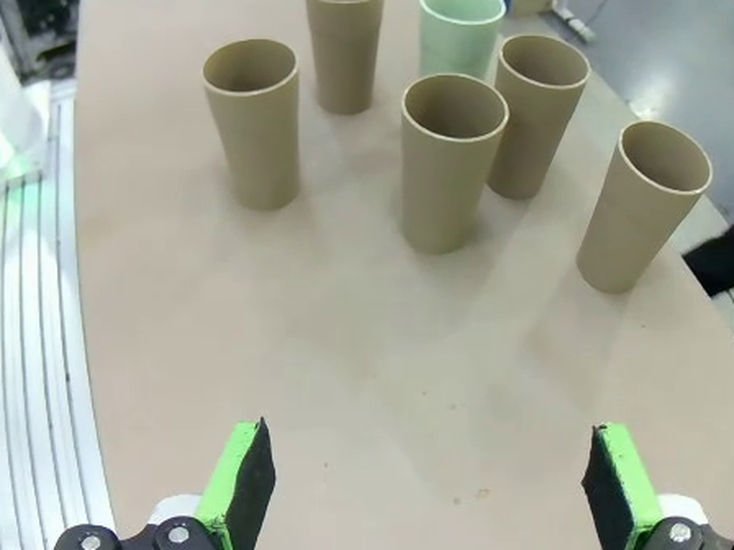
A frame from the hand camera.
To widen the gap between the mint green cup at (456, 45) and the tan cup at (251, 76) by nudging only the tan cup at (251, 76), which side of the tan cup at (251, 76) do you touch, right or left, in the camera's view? Right.
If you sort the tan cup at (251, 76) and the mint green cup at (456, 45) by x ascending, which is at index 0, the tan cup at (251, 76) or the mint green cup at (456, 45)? The tan cup.
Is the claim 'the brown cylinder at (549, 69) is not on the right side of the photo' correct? No.
